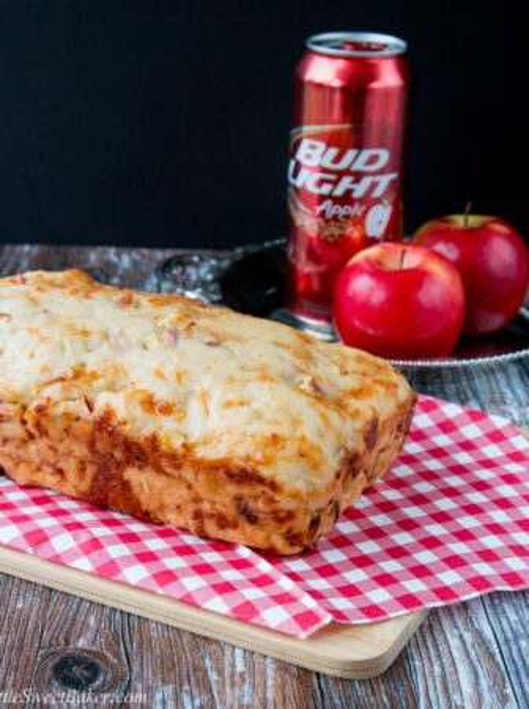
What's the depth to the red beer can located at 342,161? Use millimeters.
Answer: About 964 mm.
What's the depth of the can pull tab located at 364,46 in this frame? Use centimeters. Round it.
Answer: About 96 cm.
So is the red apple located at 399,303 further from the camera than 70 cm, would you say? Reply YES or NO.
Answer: YES.
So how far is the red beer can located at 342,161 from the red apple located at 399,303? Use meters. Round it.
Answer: About 0.09 m.
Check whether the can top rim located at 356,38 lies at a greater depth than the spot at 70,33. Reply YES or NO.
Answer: NO.
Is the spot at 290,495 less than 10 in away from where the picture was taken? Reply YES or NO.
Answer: NO.
